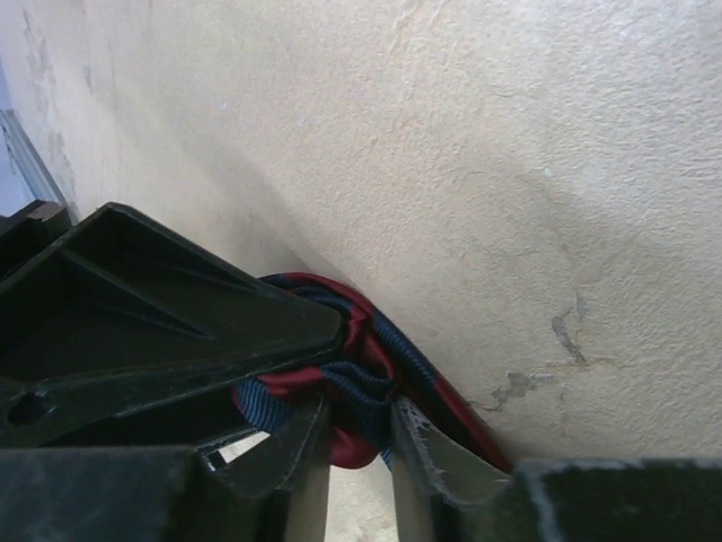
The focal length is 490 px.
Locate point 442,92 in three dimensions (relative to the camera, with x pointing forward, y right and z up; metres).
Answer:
(0.113, 0.019, 0.041)

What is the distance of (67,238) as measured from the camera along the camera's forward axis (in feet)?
0.45

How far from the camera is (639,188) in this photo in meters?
0.09

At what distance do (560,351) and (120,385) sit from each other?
10.4 cm

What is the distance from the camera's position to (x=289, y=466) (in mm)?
85

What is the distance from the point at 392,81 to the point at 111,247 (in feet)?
0.32

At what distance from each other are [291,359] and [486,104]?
0.274 ft

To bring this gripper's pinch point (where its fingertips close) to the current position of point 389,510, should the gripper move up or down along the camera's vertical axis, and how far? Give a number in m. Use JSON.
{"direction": "down", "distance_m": 0.053}

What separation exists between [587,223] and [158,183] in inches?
9.71

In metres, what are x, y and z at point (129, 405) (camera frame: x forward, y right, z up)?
(0.120, -0.057, -0.033)

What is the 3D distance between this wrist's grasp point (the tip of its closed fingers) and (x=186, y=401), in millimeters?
54

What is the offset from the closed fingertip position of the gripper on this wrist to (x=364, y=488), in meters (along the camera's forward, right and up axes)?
(0.049, 0.002, -0.049)

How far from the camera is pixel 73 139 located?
0.41 m

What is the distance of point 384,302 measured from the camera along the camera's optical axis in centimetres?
15.1

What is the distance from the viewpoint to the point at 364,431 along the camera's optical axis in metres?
0.14

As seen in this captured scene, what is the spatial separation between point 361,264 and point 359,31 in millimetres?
66

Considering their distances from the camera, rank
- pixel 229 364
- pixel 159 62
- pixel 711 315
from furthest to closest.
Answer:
pixel 159 62
pixel 229 364
pixel 711 315

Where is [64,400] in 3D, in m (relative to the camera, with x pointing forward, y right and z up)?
(0.112, -0.068, -0.030)

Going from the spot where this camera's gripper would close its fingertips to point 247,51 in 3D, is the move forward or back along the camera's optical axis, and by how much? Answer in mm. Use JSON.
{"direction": "forward", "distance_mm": 25}

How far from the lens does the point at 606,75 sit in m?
0.09

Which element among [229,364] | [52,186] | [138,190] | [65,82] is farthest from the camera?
[52,186]

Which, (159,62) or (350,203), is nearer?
(350,203)

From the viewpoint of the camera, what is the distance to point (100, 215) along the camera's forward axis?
145 mm

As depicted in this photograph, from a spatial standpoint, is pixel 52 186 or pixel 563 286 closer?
pixel 563 286

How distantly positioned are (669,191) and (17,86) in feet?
2.18

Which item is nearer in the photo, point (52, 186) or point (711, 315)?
point (711, 315)

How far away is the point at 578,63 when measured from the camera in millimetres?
88
